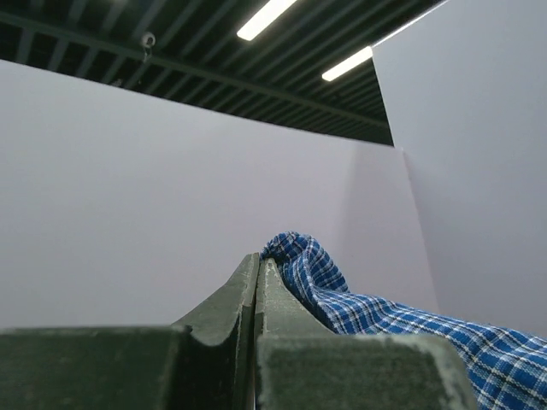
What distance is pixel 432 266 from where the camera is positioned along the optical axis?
76.3 centimetres

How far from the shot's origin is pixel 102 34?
203.4 cm

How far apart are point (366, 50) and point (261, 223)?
237.0 cm

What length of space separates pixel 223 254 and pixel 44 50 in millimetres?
2402

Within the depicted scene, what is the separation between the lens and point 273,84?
2754mm

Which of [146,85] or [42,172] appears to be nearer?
[42,172]

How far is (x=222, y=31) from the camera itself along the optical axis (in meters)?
2.184

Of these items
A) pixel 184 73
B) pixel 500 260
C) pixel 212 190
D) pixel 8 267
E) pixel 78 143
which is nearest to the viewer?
pixel 8 267

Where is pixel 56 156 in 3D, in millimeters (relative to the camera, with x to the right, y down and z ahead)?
(-245, -56, 363)

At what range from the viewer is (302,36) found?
2298mm

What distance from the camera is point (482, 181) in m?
0.687

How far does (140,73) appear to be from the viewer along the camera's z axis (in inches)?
93.53

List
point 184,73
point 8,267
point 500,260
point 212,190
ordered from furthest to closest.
point 184,73
point 500,260
point 212,190
point 8,267

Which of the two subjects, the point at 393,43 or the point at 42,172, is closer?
the point at 42,172

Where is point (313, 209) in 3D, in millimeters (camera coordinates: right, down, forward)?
(57, 3, 558)

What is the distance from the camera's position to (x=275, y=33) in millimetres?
2249

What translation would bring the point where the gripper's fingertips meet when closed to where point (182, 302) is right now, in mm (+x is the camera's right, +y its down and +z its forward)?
(-111, 92, 260)

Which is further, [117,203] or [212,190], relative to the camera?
[212,190]

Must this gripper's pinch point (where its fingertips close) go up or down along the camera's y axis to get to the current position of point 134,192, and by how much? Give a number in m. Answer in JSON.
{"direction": "up", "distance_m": 0.043}

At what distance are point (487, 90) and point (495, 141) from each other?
0.107m

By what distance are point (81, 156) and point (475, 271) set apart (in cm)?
74.5

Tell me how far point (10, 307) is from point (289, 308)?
0.348 meters

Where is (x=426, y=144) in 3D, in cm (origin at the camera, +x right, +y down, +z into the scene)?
(34.0, -14.6, 76.7)

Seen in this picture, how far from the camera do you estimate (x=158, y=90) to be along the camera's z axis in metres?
2.663

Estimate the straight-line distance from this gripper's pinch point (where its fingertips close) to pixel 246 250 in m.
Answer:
0.329

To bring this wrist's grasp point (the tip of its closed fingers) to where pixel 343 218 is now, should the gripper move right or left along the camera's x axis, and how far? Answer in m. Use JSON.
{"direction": "right", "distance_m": 0.124}

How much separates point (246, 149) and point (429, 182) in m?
0.471
